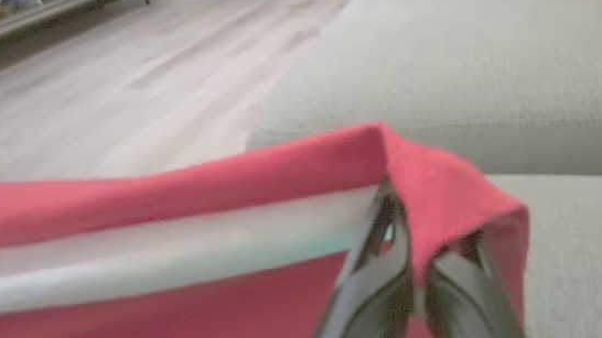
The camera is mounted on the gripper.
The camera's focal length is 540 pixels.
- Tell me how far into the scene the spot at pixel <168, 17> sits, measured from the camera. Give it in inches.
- 112.4 inches
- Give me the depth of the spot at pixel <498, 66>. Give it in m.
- 0.603 meters
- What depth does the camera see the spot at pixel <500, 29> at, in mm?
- 694 millimeters
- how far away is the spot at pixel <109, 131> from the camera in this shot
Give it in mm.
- 1661 millimeters
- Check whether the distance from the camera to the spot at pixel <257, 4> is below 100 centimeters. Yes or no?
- no
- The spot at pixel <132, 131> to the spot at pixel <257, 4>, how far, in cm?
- 136.7 centimeters
